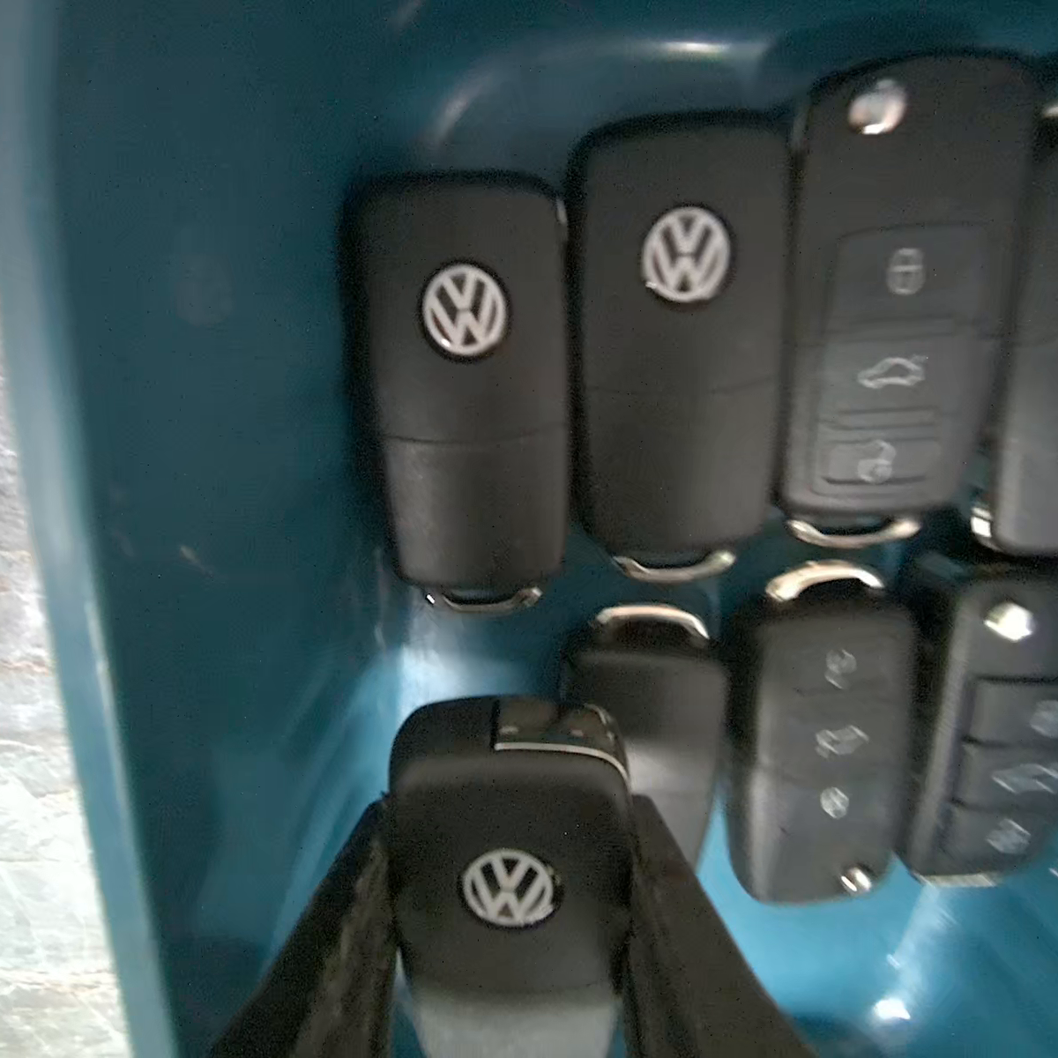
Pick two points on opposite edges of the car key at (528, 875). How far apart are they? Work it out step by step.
Real span ~ 3.1 cm
Opposite edges: (391, 875), (629, 875)
Apparent span = 629 - 391 = 238 px
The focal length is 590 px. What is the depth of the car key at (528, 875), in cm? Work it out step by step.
Distance from the camera = focal length * real span / apparent span = 590 * 3.1 / 238 = 7.7 cm
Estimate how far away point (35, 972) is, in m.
0.159
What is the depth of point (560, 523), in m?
0.100
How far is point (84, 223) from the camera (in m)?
0.045
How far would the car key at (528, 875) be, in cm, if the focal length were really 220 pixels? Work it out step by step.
Distance from the camera = focal length * real span / apparent span = 220 * 3.1 / 238 = 2.9 cm
